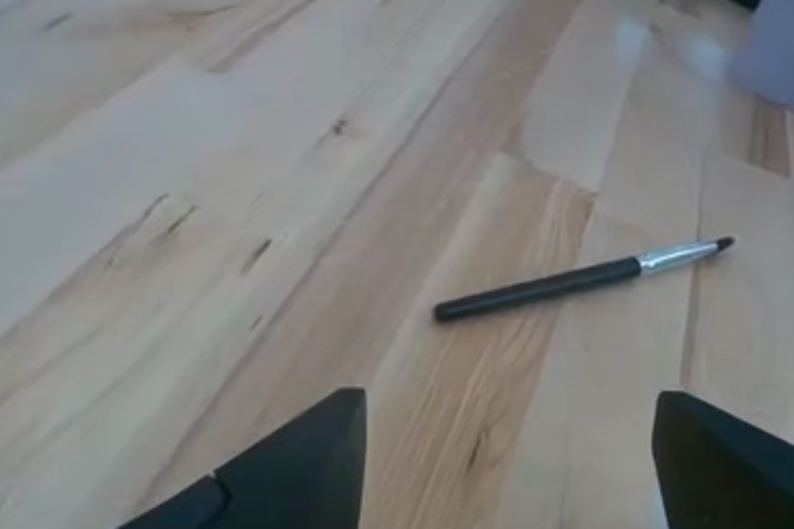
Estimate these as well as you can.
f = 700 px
**Question:** Is the gripper lined up with the dark handle at column 603, row 275 to within 36 millimeters? Answer yes or no.
**Answer:** no

**Question:** Robot self-check: advance 200 millimeters in gripper direction; still short of the dark handle at column 603, row 275? Answer yes or no.
**Answer:** no

